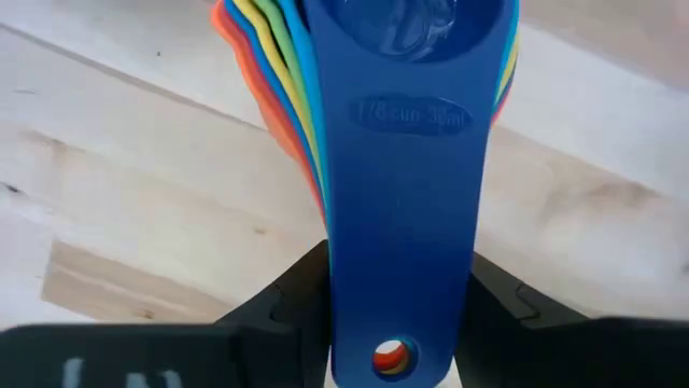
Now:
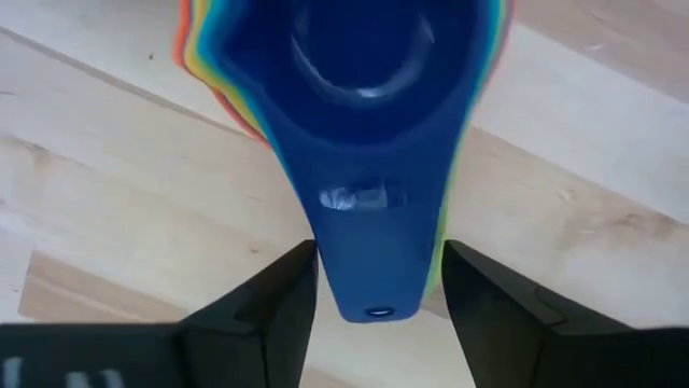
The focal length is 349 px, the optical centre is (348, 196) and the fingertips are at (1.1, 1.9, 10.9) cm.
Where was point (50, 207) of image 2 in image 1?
[68, 197]
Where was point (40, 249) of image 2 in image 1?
[60, 237]
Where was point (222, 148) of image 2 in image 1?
[231, 139]
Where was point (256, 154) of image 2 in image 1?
[263, 144]
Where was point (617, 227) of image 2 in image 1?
[595, 197]
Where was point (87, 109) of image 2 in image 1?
[101, 104]
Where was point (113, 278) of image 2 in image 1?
[130, 262]
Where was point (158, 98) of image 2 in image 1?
[169, 93]
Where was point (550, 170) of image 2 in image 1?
[532, 147]
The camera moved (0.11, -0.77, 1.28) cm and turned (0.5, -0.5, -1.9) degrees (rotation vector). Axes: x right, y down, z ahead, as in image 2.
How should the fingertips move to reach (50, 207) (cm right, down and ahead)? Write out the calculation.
Same point in image 1: (68, 197)
Lens distortion: small
Without the rotation = (68, 197) rotated by (-0.5, 0.5, 1.9) degrees = (73, 191)
Parallax in x = 73 − 50 = 23 px
Pixels from centre = 73 − 348 = -275 px
Depth = (focal length × move right − pixels from centre × move ahead) ÷ parallax = (349 × 0.11 − (-275) × 1.28) ÷ 23 = (38.39 − (-352)) ÷ 23 = 390.39 ÷ 23 = 17.0 cm
Right of the camera ≈ -14.8 cm
Down from the camera ≈ 0.5 cm
Offset = (right, down, depth) − fingertips = (-14.8, 0.5, 17.0) − (1.1, 1.9, 10.9) = (-15.9, -1.4, 6.1) cm
If I closed now, would that point be between the fingertips? no
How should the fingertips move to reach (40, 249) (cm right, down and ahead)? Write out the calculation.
Same point in image 1: (60, 237)
Lens distortion: small
Without the rotation = (60, 237) rotated by (-0.5, 0.5, 1.9) degrees = (64, 230)
Parallax in x = 64 − 40 = 24 px
Pixels from centre = 64 − 348 = -284 px
Depth = (focal length × move right − pixels from centre × move ahead) ÷ parallax = (349 × 0.11 − (-284) × 1.28) ÷ 24 = (38.39 − (-363.52)) ÷ 24 = 401.91 ÷ 24 = 16.7 cm
Right of the camera ≈ -15.0 cm
Down from the camera ≈ 2.6 cm
Offset = (right, down, depth) − fingertips = (-15.0, 2.6, 16.7) − (1.1, 1.9, 10.9) = (-16.1, 0.7, 5.8) cm
If I closed now, would that point be between the fingertips? no
